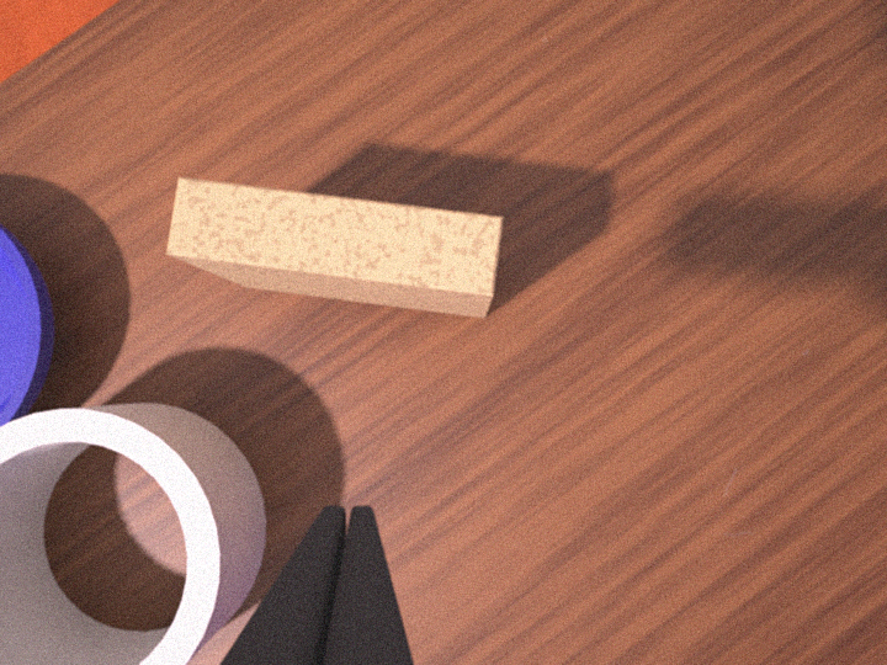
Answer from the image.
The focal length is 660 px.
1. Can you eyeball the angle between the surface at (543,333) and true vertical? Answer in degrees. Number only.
90
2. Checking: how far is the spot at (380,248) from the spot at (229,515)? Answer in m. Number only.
0.103
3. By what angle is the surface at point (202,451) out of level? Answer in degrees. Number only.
90
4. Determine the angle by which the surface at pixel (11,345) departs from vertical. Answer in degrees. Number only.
90
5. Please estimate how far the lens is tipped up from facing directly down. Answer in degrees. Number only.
4
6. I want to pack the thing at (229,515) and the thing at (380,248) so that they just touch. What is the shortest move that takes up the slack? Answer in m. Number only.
0.053
